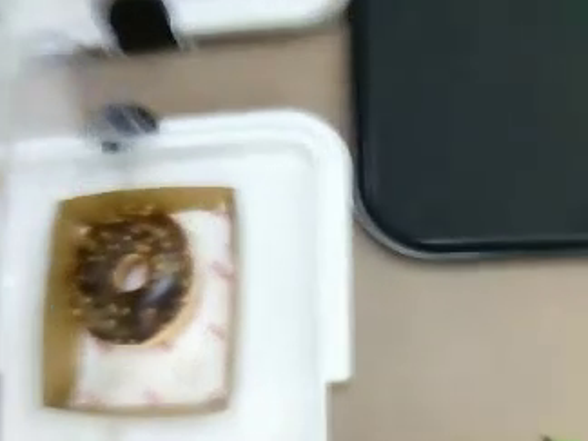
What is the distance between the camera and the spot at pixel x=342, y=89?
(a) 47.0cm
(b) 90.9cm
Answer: a
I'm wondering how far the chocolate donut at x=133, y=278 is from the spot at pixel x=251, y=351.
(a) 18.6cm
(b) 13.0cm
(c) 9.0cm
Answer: c
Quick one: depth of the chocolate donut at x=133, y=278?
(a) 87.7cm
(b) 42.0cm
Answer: b
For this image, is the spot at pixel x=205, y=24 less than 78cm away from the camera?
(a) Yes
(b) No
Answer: a
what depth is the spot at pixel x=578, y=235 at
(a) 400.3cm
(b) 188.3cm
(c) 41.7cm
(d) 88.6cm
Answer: c
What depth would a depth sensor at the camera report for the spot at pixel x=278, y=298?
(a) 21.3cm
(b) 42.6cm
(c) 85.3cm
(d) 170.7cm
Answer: b
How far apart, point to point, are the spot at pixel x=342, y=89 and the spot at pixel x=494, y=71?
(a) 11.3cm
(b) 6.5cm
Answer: a
